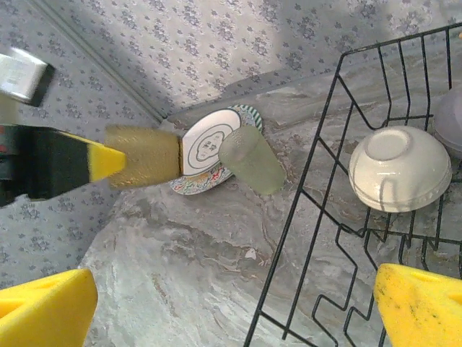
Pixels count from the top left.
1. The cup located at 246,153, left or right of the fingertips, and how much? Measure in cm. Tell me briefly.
It comes to 2.2 cm to the right.
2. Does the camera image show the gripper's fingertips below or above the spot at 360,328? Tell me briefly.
In the camera image, the gripper's fingertips are above the spot at 360,328.
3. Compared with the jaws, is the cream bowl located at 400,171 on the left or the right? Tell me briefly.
Right!
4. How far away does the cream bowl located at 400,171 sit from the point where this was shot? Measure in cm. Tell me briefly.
Around 31.0 cm.
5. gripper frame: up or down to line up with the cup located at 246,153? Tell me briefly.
Shift down.
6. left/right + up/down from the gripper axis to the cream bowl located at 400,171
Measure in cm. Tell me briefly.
You'd move 18.7 cm to the right and 5.8 cm down.
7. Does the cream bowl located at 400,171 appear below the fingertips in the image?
No.
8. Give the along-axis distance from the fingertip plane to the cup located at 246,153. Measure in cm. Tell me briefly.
Roughly 33.1 cm ahead of the tips.
